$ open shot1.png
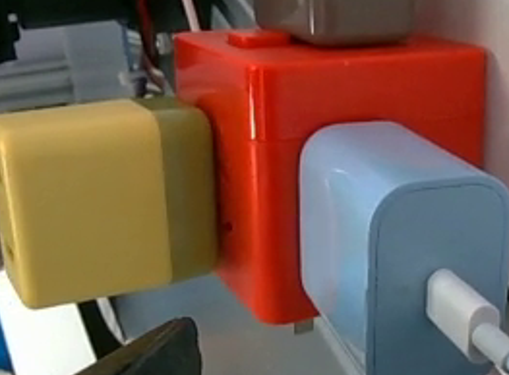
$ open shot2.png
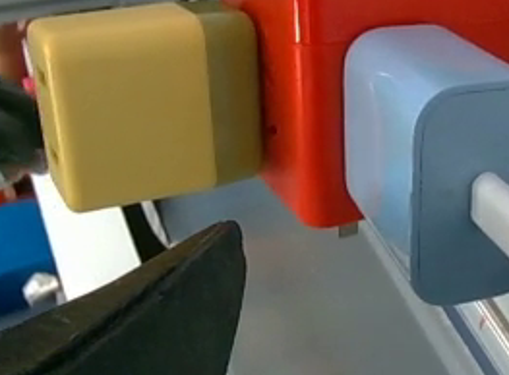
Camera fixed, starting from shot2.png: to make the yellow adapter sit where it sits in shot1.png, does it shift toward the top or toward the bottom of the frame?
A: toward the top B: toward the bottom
B: toward the bottom
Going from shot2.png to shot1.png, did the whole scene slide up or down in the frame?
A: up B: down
B: down
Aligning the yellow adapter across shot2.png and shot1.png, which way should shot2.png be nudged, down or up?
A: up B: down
B: down
